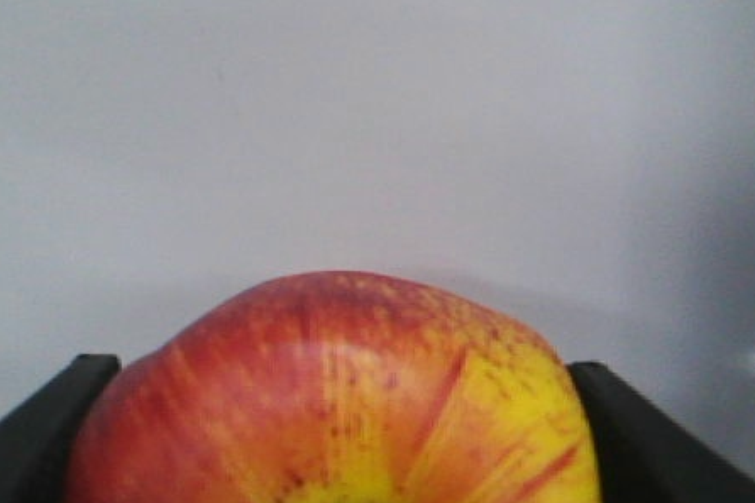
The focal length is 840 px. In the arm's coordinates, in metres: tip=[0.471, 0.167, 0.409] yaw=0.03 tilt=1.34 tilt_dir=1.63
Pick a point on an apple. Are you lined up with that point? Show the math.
Apple: pixel (339, 475)
Going straight down, the gripper lands at: (346, 417)
Error right in the picture ≈ 0.001 m
Error up in the picture ≈ -0.025 m
Picture right, in the arm's axes = (cos(yaw), sin(yaw)) = (cos(0.03), sin(0.03)) = (1.000, 0.030)
Picture up, in the arm's axes = (-sin(yaw), cos(yaw)) = (-0.030, 1.000)
Move = error right × picture right + error up × picture up = 0.001 × (1.000, 0.030) + (-0.025) × (-0.030, 1.000) = (0.002, -0.025) m
Goal = tip + move = (0.471, 0.167) + (0.002, -0.025) = (0.473, 0.142) m
Length of the move = √(0.002² + (-0.025)²) = 0.025 m
Lined up (within 0.02 m)? 0.025 ≥ 0.02, so no
